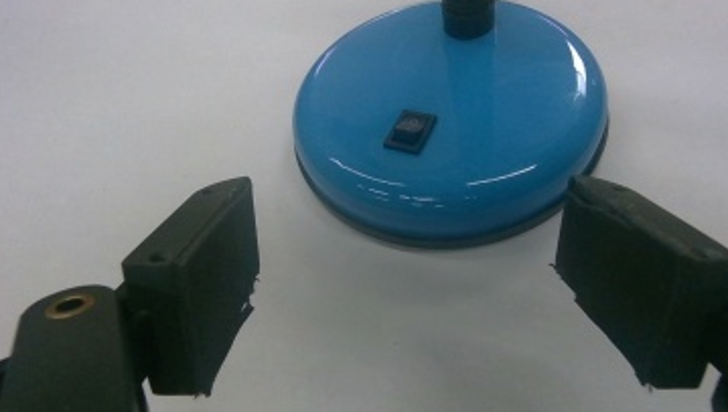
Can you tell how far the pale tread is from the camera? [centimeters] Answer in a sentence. No pale tread in view, so I can't say.
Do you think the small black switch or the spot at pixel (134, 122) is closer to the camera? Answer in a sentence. The nearer one is the small black switch.
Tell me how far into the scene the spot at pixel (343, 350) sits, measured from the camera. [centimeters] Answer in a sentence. It's about 15.9 centimeters away.
